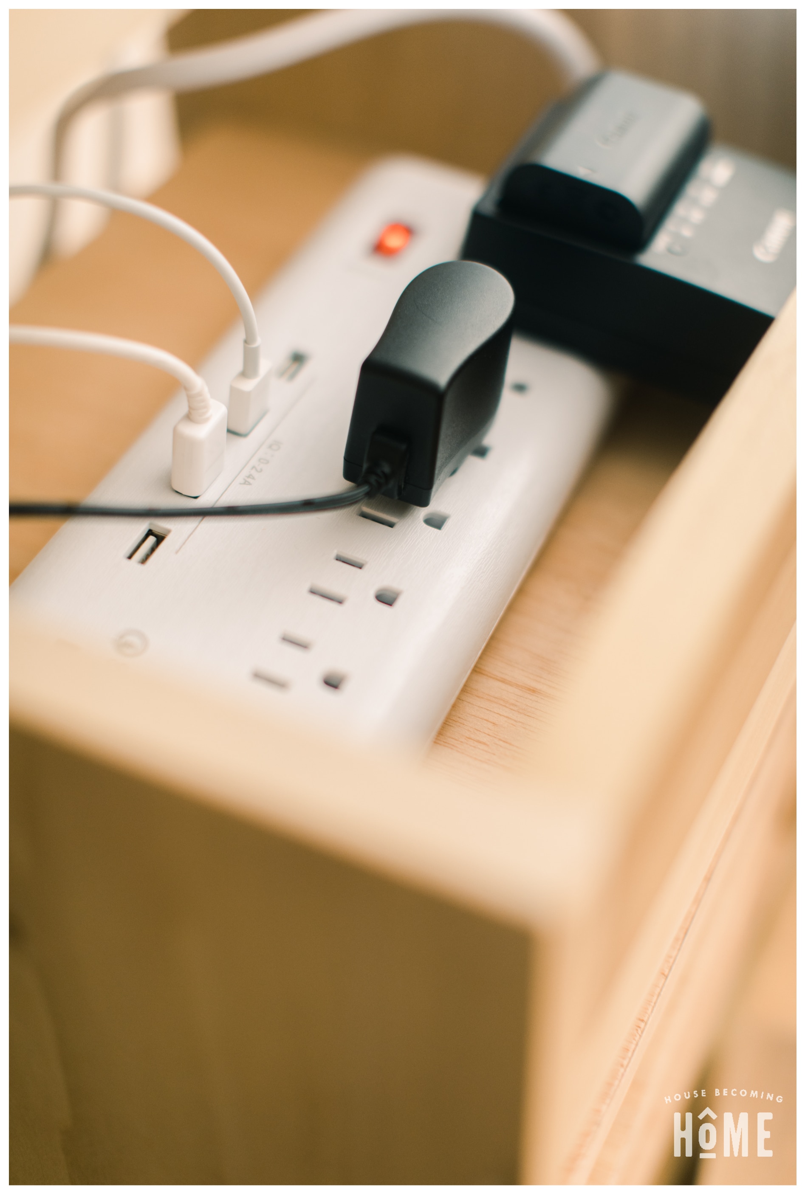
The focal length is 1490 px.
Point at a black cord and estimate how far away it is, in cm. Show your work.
Position in the image: (195, 512)
Edge pixels: (9, 516), (377, 491)
Size in the image = sqrt((377 - 9)**2 + (516 - 491)**2) = 369 px
Real size ~ 10.8 cm
Depth = focal length * real size / size in the image = 1490 * 10.8 / 369 = 43.6 cm
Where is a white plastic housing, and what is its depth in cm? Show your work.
Position in the image: (332, 568)
Edge pixels: (193, 674), (480, 181)
Size in the image = sqrt((480 - 193)**2 + (674 - 181)**2) = 570 px
Real size ~ 17.2 cm
Depth = focal length * real size / size in the image = 1490 * 17.2 / 570 = 45.0 cm
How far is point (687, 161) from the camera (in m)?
0.530
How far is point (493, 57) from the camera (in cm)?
65.4
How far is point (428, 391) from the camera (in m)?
0.418
